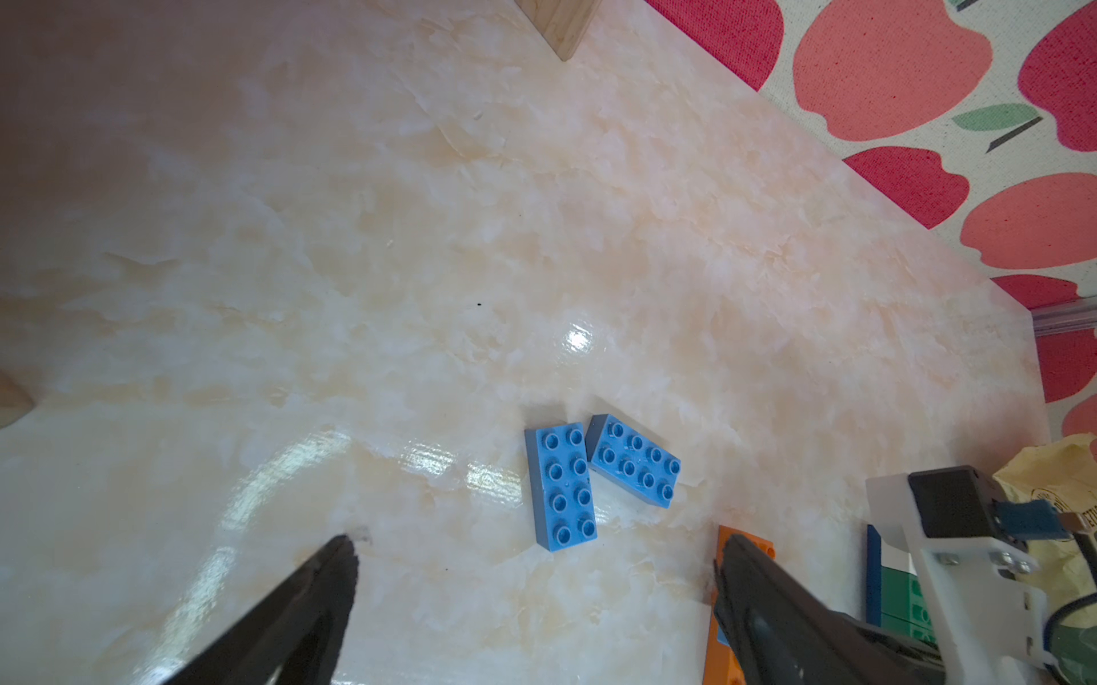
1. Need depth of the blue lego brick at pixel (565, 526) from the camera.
21.8cm
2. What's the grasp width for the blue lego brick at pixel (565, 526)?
3.5cm
